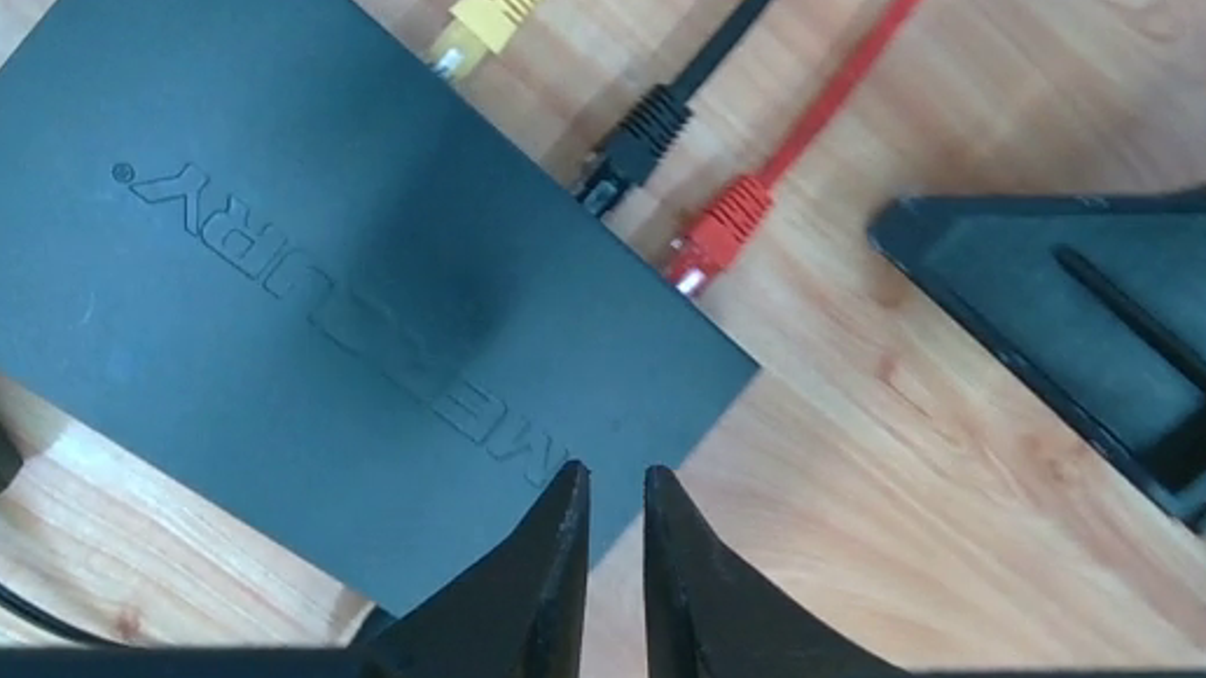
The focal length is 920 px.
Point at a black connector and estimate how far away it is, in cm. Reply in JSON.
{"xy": [639, 141], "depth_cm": 20.6}
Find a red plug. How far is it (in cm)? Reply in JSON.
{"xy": [728, 223], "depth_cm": 21.7}
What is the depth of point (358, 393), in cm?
19.3
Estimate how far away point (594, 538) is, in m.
0.22
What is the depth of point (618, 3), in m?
0.21
